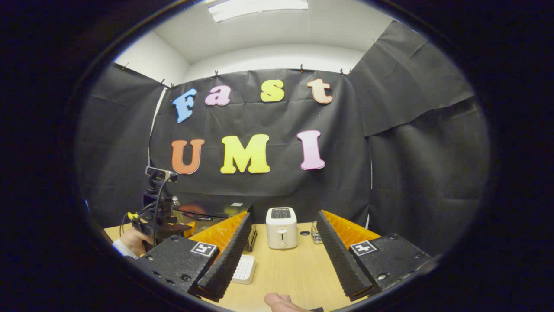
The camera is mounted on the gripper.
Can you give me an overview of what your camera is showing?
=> Through a round fisheye view, I see a light wooden table with a white toaster on it, and the two jaws of a gripper with orange parts in the foreground. Behind the table, colourful letters spelling "Fast UMI" hang on black fabric. Other equipment with cables stands at the left, and part of a hand shows at the bottom.
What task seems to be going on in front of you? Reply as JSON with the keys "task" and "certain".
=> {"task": "possibly approaching or handling the white appliance on the table with the gripper", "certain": false}
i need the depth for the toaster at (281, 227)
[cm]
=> 52.3 cm
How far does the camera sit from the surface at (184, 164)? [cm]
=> 89.8 cm
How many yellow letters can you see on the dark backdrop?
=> Two yellow letters
